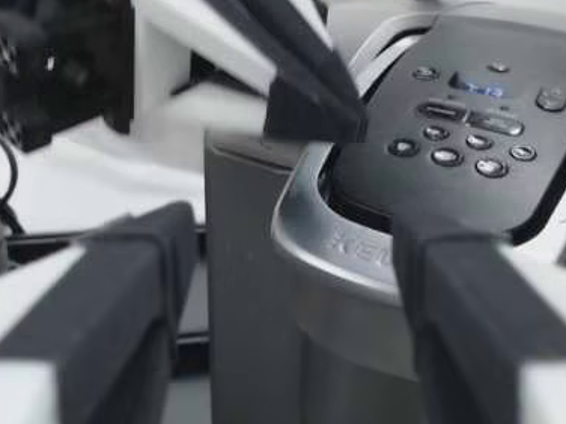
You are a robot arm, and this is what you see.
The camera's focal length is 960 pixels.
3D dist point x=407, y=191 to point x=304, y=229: 3.7 cm
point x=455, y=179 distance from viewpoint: 32.6 cm
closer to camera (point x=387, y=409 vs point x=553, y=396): point x=553, y=396
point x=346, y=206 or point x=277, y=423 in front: point x=346, y=206
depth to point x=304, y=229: 31.4 cm
